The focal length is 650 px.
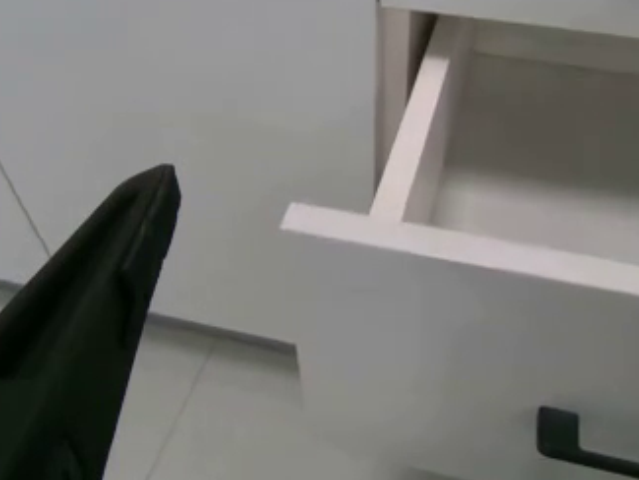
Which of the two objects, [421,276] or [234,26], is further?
[234,26]

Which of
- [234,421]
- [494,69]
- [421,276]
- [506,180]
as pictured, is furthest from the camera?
[234,421]

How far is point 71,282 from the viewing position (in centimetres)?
10.1

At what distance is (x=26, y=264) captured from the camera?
0.76 meters

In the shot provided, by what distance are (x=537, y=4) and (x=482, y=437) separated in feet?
0.87

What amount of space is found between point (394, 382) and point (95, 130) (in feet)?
1.19

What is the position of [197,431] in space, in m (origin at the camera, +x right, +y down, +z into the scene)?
(-0.139, 0.221, 0.771)

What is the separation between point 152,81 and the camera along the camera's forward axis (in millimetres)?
519

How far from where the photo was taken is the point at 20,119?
59.5 centimetres

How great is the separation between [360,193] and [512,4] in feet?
0.65

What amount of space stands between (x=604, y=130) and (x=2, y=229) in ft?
2.06

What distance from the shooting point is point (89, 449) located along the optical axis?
0.305 ft

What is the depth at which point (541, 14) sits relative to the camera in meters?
0.39

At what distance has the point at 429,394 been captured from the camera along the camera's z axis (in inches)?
14.33

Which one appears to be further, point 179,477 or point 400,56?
point 179,477

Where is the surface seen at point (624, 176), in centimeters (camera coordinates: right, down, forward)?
(26.8, -5.6, 54.9)

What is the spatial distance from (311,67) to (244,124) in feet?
0.27

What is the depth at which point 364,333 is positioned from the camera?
1.116 ft

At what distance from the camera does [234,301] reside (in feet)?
2.27

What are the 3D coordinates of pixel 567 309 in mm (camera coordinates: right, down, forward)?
(110, 31, 281)

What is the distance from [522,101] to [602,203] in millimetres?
142

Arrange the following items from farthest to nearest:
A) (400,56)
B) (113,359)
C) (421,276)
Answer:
(400,56), (421,276), (113,359)

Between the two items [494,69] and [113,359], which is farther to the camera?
[494,69]
